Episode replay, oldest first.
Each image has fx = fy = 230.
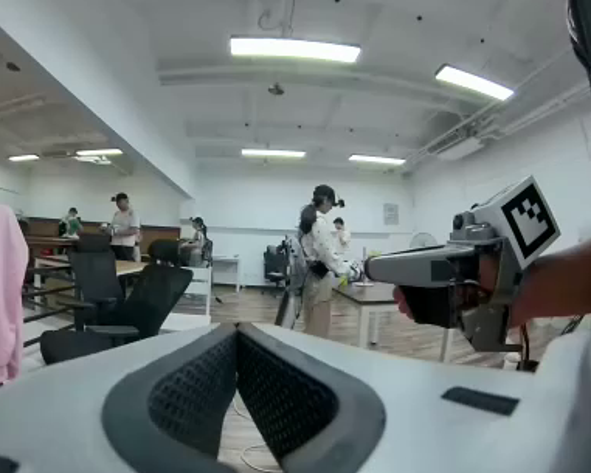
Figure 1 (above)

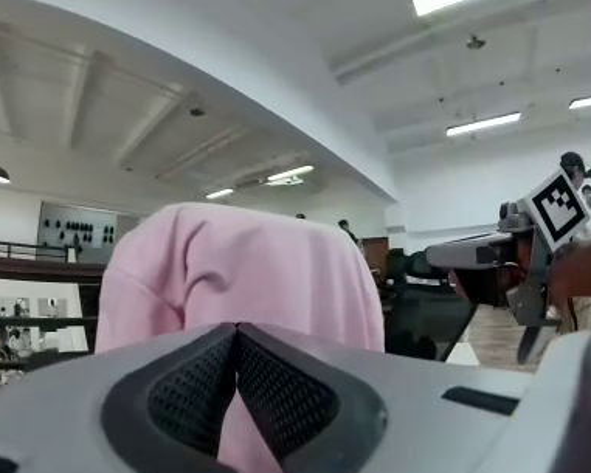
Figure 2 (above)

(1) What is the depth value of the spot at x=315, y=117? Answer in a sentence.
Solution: Judging by eye, the spot at x=315, y=117 is 2.39 m from the camera.
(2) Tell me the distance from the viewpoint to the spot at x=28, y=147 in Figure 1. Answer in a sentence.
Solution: The spot at x=28, y=147 in Figure 1 appears at a camera distance of 3.34 m.
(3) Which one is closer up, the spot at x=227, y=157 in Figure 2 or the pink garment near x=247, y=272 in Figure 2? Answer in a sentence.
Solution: Measured from the camera, the closer of the spot at x=227, y=157 in Figure 2 and the pink garment near x=247, y=272 in Figure 2 is the pink garment near x=247, y=272 in Figure 2.
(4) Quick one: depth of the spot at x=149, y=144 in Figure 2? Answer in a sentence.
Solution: Relative to the camera, the spot at x=149, y=144 in Figure 2 sits at a depth of 4.67 m.
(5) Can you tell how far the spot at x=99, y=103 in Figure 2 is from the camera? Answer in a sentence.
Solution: From the lens, the spot at x=99, y=103 in Figure 2 is about 2.94 m away.
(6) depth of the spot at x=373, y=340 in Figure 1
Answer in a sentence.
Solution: The distance from the camera to the spot at x=373, y=340 in Figure 1 is 3.18 m.
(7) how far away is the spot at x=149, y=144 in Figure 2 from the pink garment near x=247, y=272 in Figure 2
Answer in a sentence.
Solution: The segment joining the pink garment near x=247, y=272 in Figure 2 and the spot at x=149, y=144 in Figure 2 has a length of 6.08 m.
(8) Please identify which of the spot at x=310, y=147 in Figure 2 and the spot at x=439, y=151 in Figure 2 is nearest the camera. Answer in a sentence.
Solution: The nearer to the camera, of the spot at x=310, y=147 in Figure 2 and the spot at x=439, y=151 in Figure 2, is the spot at x=310, y=147 in Figure 2.
